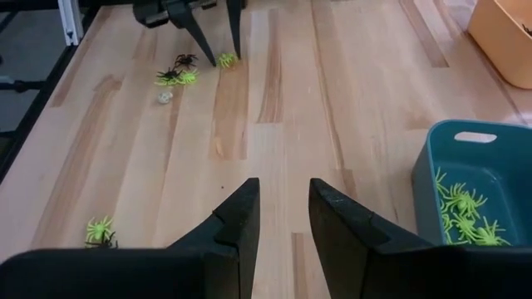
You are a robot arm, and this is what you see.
Operator: Along the image's horizontal axis, which side of the jaws does the small black spider at (185, 59) fall on?
Robot: left
Operator: Going sideways, which direction moves the gripper away from the lime green spider at (98, 229): right or left?
Robot: right
Operator: In the image, should the small black spider at (185, 59) move up or down to reach the lime green spider at (98, 229)?
Robot: down
Operator: Taking the lime green spider at (98, 229) as the reference, is the small black spider at (185, 59) farther or closer from the camera's point of view?
Robot: farther
